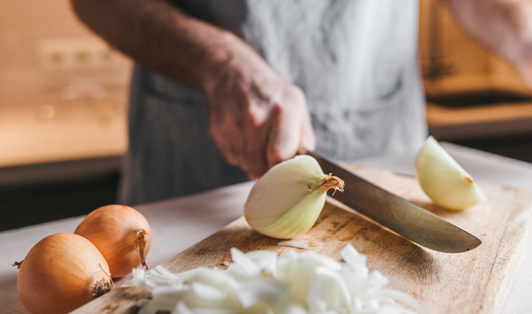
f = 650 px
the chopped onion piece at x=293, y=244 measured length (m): 0.03
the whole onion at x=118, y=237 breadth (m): 0.06
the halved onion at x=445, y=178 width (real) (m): 0.04
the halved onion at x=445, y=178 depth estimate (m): 0.64
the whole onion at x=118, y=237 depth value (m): 0.53
